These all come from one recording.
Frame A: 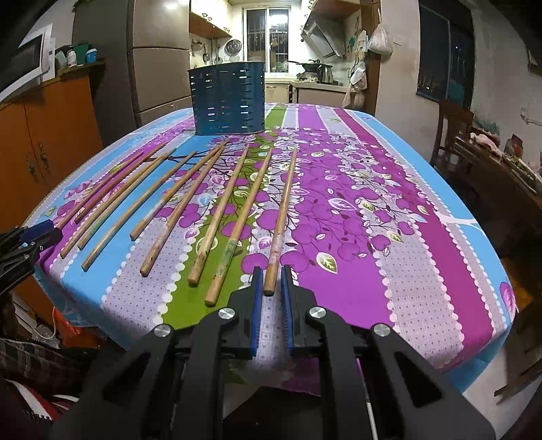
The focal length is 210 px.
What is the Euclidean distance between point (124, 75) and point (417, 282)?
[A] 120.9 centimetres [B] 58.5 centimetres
[A] 120.9 centimetres
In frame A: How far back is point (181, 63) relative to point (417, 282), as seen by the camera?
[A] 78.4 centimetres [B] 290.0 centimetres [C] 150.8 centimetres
[A] 78.4 centimetres
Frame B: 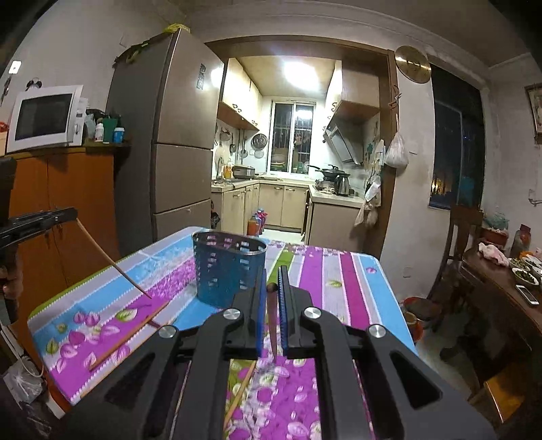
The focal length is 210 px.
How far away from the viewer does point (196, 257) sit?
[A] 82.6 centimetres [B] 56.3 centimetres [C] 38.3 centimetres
[C] 38.3 centimetres
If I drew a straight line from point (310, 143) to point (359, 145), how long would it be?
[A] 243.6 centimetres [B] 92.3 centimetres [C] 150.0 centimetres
[C] 150.0 centimetres
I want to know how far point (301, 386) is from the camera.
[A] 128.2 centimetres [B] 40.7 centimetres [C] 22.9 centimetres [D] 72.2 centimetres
[C] 22.9 centimetres
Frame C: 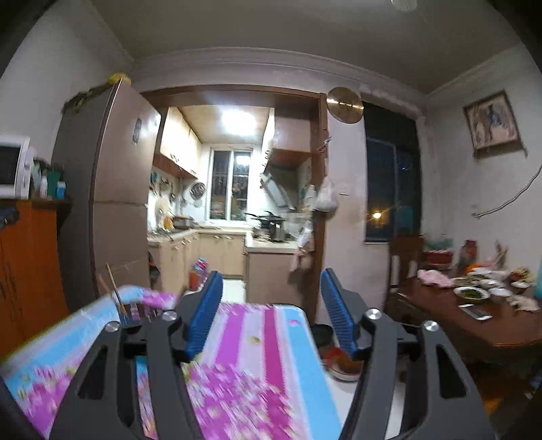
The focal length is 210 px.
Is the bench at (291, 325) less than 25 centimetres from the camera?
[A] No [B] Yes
[A] No
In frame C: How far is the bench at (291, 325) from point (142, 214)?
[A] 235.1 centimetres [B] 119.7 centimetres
[B] 119.7 centimetres
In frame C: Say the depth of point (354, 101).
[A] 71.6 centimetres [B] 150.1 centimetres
[B] 150.1 centimetres
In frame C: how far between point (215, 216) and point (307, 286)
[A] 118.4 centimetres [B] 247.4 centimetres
[B] 247.4 centimetres
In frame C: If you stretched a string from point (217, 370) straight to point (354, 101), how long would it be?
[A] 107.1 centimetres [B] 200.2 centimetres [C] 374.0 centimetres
[B] 200.2 centimetres
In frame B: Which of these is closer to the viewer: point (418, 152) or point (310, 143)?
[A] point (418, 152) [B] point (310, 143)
[A] point (418, 152)
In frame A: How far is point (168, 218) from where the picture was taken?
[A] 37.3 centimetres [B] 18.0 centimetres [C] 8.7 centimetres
[B] 18.0 centimetres
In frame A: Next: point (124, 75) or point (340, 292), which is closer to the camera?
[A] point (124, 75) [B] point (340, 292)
[B] point (340, 292)
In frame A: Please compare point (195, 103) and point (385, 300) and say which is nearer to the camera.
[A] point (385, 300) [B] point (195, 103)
[A] point (385, 300)
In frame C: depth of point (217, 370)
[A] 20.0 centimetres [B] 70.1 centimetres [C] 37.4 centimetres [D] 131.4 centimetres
[C] 37.4 centimetres
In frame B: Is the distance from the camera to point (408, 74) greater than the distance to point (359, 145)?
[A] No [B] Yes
[A] No
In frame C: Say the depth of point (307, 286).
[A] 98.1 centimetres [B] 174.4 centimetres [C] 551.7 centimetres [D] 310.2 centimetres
[B] 174.4 centimetres
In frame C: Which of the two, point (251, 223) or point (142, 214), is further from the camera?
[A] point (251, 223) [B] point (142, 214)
[A] point (251, 223)
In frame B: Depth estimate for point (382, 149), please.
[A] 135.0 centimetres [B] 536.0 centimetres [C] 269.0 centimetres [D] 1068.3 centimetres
[A] 135.0 centimetres
